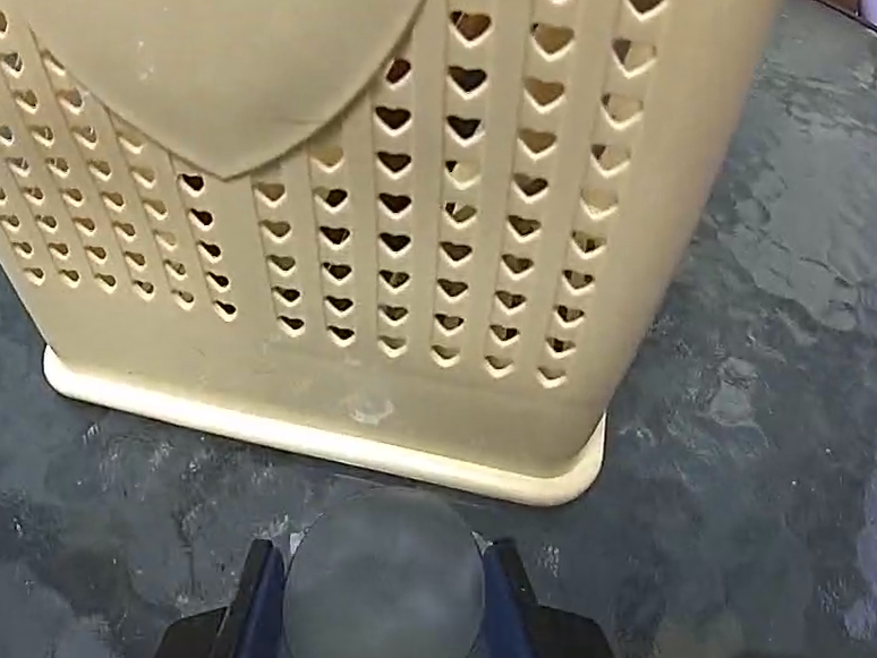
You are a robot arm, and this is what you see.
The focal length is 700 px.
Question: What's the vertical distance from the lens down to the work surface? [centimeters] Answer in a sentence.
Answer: The camera is at 12.7 cm.

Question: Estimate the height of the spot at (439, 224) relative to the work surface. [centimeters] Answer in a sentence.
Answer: Its height is 6.6 cm.

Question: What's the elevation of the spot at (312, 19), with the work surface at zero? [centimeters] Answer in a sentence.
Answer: It's 9.6 cm up.

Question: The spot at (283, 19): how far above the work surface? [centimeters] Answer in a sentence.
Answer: It's 9.6 cm up.

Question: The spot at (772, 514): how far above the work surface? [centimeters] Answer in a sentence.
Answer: Its height is 0.0 cm.

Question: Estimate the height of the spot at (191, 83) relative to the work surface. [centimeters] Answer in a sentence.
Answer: It's 8.6 cm up.

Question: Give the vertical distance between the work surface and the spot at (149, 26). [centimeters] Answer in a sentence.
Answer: Its height is 9.5 cm.

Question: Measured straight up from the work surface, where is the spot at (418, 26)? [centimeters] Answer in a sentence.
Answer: Its height is 9.6 cm.

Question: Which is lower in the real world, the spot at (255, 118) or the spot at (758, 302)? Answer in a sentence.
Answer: It's the spot at (758, 302).

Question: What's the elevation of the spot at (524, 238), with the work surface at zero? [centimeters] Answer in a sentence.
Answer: Its height is 6.6 cm.

